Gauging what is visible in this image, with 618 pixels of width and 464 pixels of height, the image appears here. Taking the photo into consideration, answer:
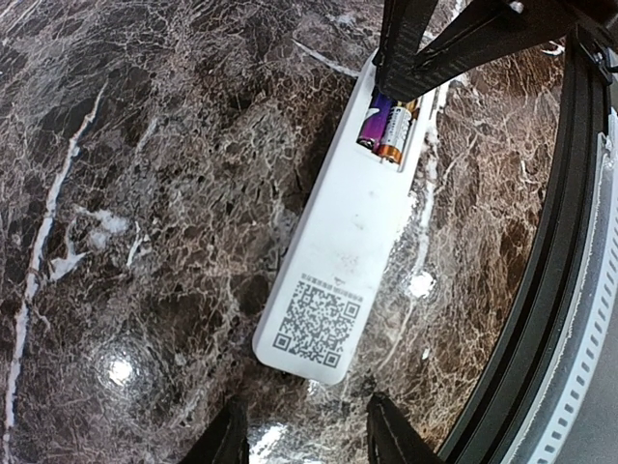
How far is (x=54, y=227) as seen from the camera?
11.7 centimetres

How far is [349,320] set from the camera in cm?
11.7

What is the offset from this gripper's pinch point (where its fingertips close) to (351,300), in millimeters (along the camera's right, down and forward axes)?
(16, -30, 26)

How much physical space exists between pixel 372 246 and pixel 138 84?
128mm

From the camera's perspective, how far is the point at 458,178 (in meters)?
0.16

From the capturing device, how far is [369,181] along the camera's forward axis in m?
0.13

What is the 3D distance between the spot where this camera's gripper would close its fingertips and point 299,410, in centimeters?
4.3

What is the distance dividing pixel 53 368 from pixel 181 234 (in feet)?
0.28

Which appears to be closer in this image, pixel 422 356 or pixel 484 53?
pixel 484 53

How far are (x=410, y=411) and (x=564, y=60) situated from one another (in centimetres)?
33.6

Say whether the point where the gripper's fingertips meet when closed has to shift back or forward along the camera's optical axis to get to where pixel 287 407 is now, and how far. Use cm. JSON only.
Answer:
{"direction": "forward", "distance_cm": 3.6}

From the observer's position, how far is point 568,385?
162 millimetres

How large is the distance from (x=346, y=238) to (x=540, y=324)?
0.15m

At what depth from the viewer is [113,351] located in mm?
116

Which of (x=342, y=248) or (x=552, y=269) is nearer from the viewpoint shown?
(x=342, y=248)

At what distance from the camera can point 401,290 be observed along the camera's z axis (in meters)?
0.15

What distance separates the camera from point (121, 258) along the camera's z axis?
122 millimetres

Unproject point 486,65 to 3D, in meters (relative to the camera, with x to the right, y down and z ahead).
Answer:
(0.126, -0.114, 0.182)

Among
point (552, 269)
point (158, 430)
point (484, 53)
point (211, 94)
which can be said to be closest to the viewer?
point (484, 53)

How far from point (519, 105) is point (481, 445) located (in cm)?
21.9

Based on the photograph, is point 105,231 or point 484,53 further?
point 105,231

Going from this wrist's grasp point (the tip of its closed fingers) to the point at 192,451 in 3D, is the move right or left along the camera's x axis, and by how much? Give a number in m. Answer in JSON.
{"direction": "left", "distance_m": 0.029}

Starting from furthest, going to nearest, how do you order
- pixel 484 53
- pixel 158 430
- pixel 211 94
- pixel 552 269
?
pixel 552 269
pixel 211 94
pixel 158 430
pixel 484 53

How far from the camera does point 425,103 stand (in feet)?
0.46

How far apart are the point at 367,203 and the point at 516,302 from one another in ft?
0.39

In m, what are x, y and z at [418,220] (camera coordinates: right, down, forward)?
(0.057, -0.006, 0.153)

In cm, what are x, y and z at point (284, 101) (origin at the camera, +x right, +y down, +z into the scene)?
(-0.8, -6.1, 14.6)
